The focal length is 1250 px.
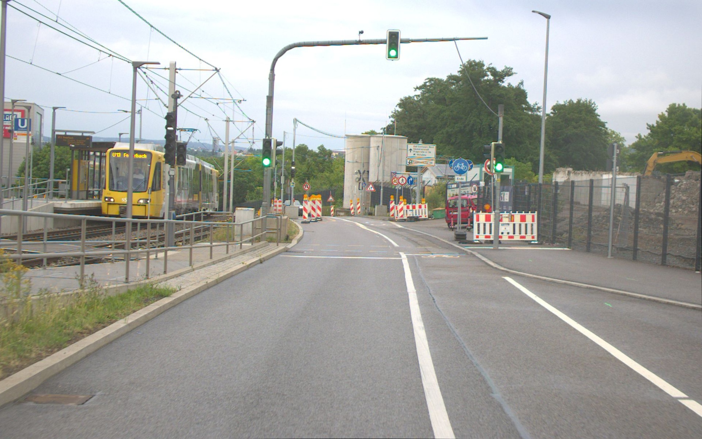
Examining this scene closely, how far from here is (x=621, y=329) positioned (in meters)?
14.6

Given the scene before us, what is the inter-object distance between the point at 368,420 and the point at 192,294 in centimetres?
944

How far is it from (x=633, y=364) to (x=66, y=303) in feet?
19.3

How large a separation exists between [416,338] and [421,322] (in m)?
1.78

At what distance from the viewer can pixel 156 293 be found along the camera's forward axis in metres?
17.1

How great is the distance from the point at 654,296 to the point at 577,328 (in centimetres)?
481

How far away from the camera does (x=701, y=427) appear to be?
8362mm

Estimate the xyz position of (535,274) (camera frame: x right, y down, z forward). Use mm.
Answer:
(3612, 1144, 24287)

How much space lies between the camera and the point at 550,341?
1311cm

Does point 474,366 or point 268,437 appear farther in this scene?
point 474,366

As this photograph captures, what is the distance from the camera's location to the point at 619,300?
18822 mm

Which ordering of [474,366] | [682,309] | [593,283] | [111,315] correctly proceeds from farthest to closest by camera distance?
[593,283] → [682,309] → [111,315] → [474,366]

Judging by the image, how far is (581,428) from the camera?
8269 mm

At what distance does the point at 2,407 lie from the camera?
854 cm

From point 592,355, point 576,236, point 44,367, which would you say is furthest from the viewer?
point 576,236

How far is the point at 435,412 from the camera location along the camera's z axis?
8.82 meters

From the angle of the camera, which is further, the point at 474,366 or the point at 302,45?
the point at 302,45

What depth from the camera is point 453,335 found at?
13.5m

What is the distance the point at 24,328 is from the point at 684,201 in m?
19.5

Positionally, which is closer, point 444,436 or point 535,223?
point 444,436

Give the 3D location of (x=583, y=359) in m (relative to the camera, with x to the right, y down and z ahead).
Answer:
(2.21, 1.36, 11.81)

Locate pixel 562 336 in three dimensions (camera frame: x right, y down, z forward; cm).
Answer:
(234, 131, 1365)

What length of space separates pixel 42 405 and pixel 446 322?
688cm
